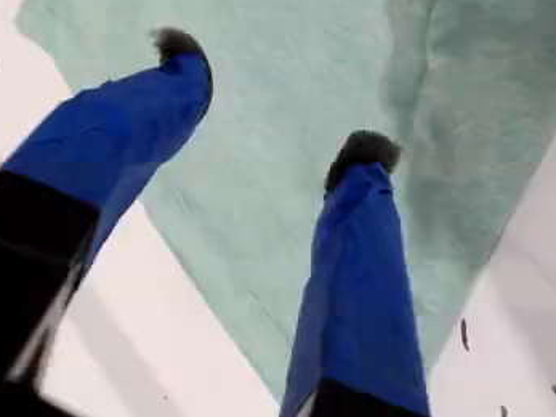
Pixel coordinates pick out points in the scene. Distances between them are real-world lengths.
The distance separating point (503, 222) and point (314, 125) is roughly 7.9 centimetres.
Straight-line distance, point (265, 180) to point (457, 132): 8.6 centimetres.
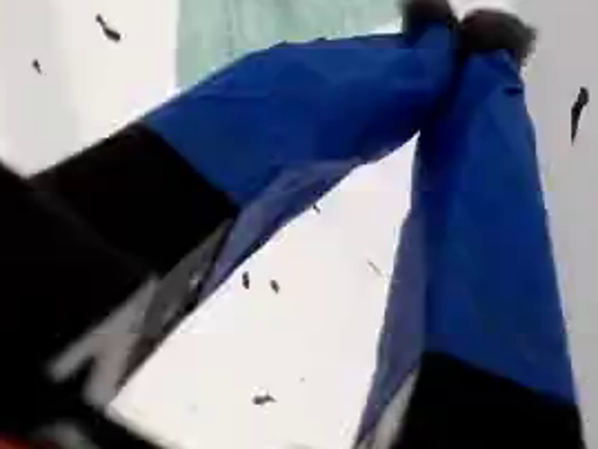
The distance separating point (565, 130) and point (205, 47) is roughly 9.3 centimetres.
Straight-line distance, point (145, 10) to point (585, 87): 12.1 centimetres.
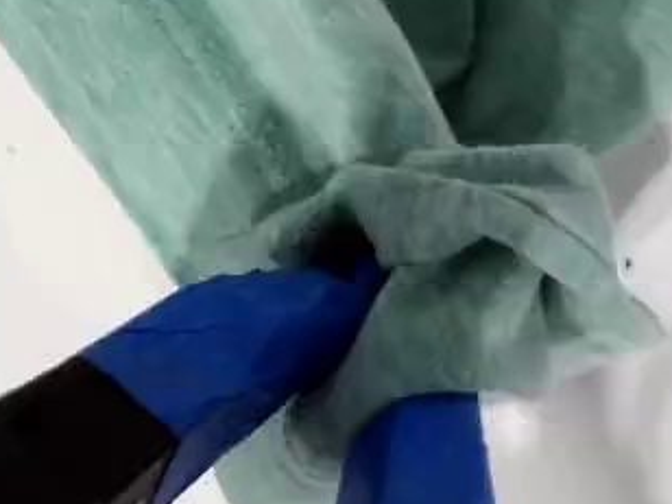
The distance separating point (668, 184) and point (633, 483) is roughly 7.5 centimetres.
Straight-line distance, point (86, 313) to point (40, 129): 5.3 centimetres.
